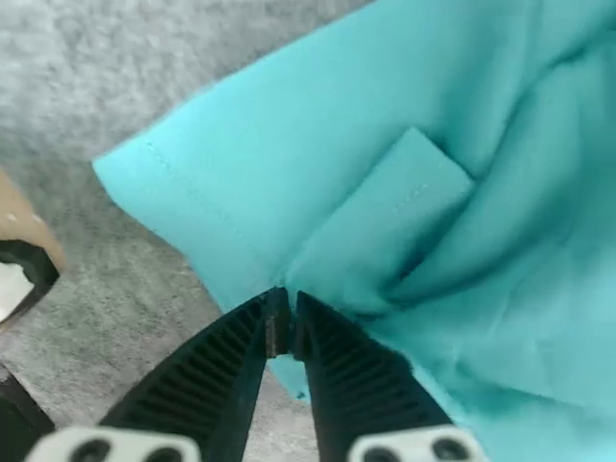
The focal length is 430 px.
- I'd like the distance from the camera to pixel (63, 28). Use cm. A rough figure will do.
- 9cm.
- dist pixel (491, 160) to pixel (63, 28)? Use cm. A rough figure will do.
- 10cm.
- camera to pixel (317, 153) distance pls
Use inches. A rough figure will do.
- 4in.
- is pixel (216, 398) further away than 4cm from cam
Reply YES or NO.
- YES.
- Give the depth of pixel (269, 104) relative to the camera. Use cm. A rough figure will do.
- 10cm.
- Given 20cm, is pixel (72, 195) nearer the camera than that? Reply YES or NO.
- YES.
